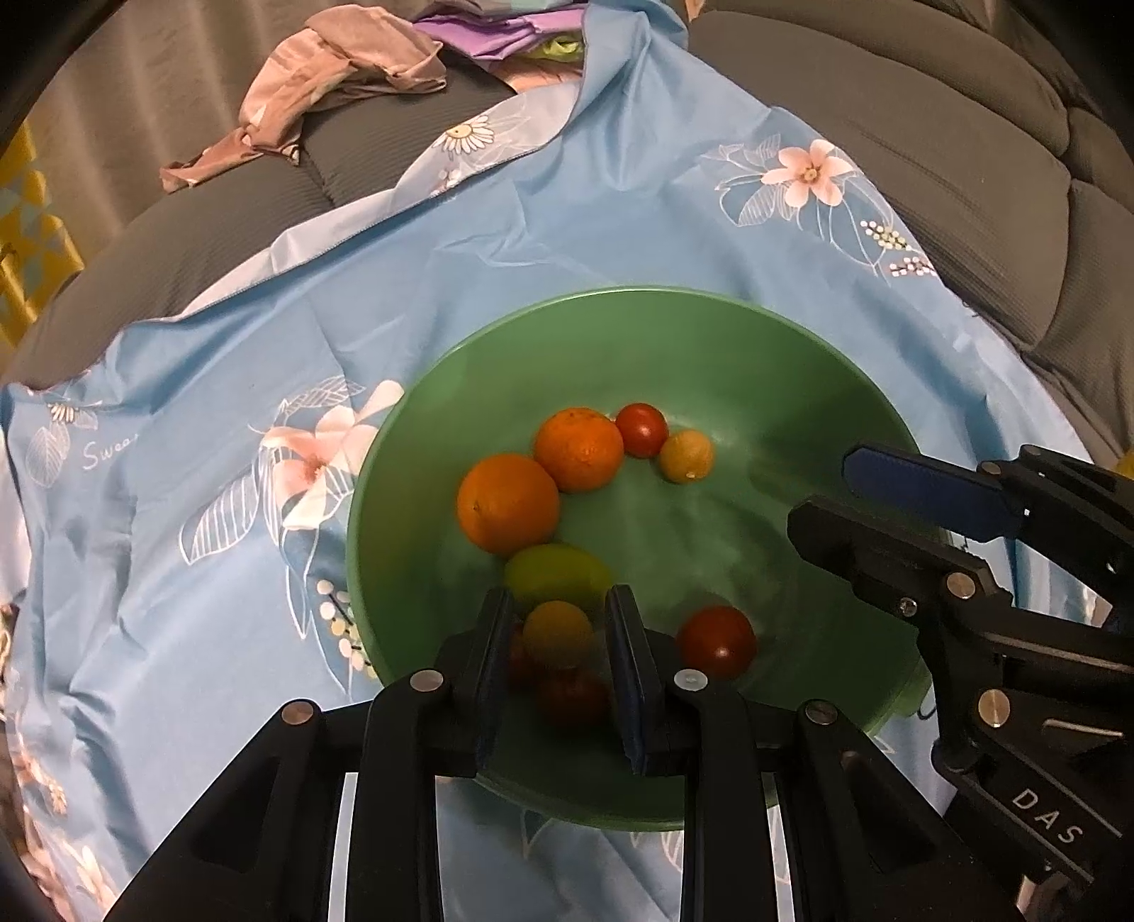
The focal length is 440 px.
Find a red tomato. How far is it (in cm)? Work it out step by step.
Position in the image: (643, 427)
Edges: (633, 404), (653, 457)
Span in the image = sqrt((653 - 633)^2 + (457 - 404)^2) = 57 px
Physical span ≈ 2.8 cm
Depth = focal length * physical span / span in the image = 440 * 2.8 / 57 = 21.6 cm
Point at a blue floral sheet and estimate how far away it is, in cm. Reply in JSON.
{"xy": [568, 184], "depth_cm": 40.5}
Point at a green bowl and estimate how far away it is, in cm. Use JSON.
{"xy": [781, 405], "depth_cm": 18.8}
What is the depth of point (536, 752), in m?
0.123
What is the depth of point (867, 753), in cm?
5.0
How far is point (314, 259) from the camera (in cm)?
37.0
